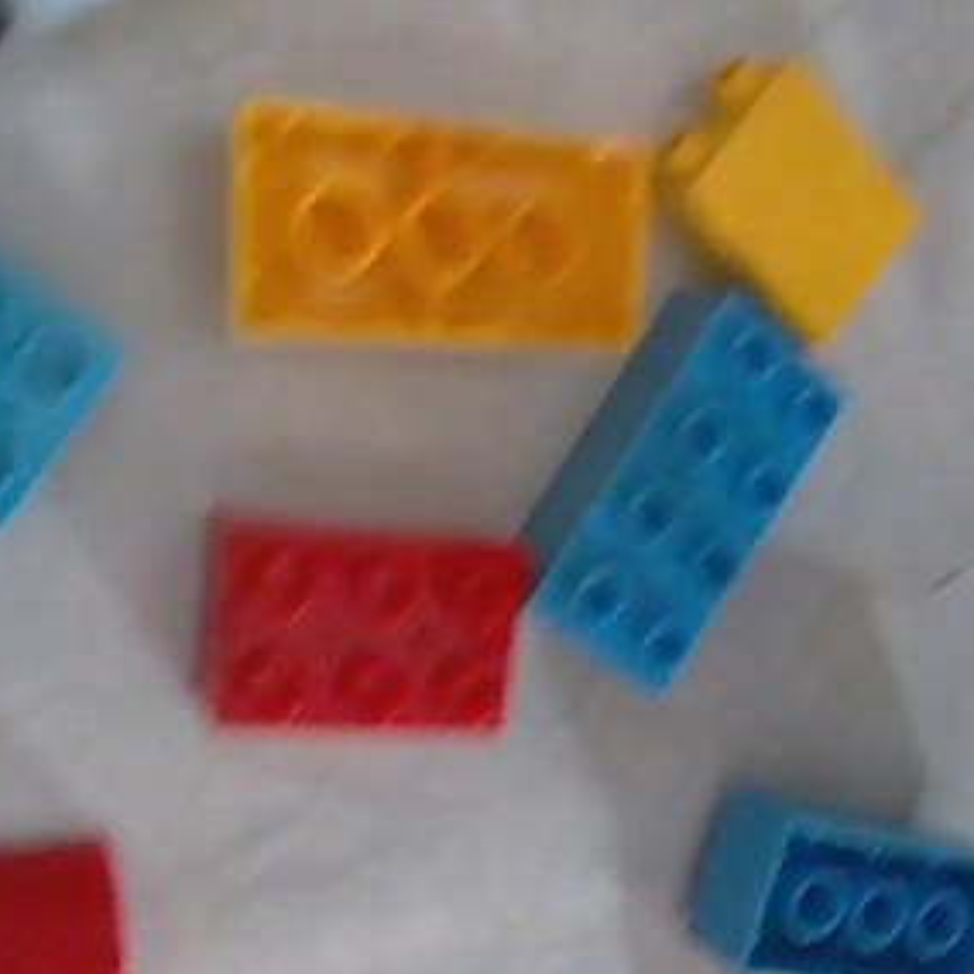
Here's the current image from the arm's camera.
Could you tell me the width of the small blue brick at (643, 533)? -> 3.6 cm
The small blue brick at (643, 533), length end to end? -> 6.3 cm
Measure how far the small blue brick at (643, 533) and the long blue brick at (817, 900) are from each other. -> 8.7 cm
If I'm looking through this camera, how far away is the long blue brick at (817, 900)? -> 26.1 cm
